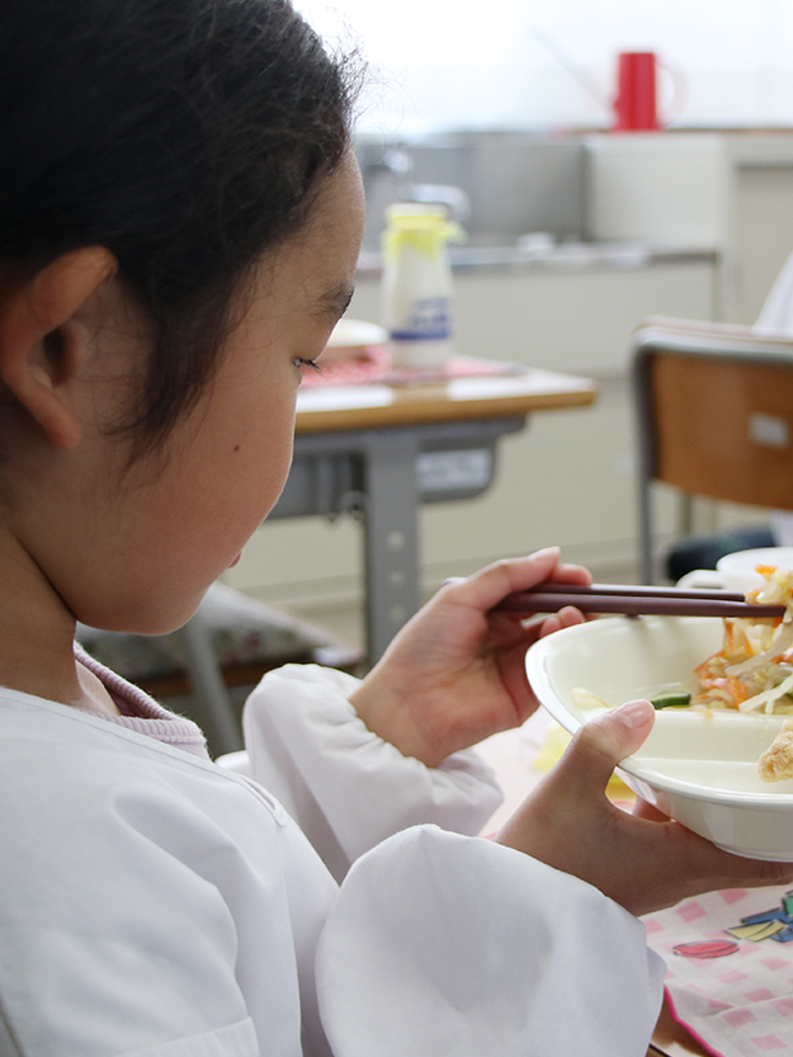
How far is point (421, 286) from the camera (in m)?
2.32
